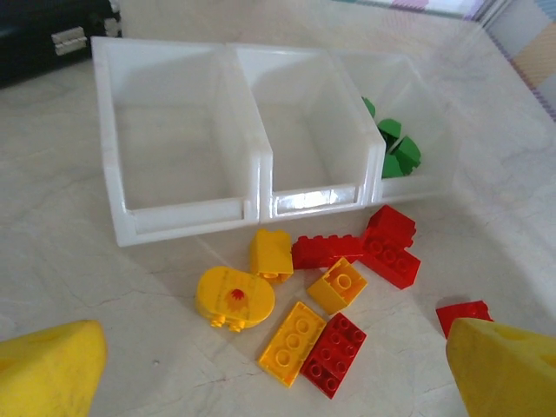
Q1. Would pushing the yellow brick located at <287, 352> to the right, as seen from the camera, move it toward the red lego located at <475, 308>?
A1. yes

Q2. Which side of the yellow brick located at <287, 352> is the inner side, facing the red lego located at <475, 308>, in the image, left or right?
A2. right

